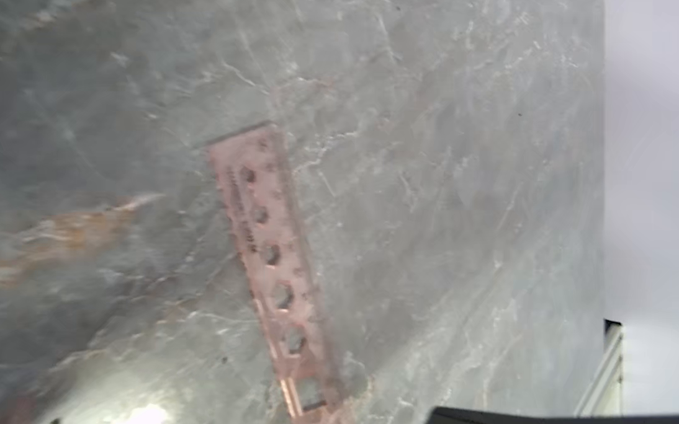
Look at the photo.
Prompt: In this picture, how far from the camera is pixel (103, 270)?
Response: roughly 10.7 cm

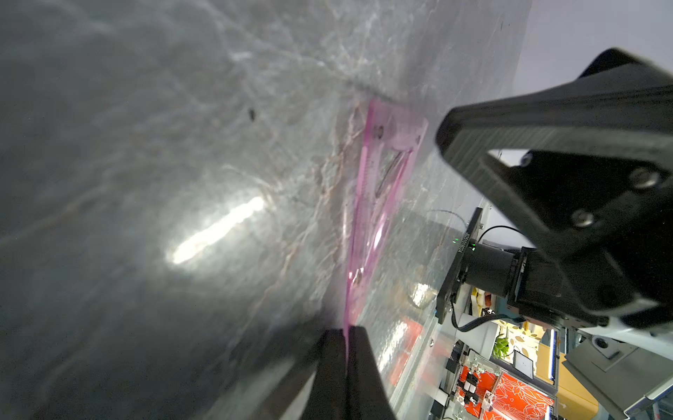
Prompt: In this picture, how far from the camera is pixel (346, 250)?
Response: roughly 8.9 cm

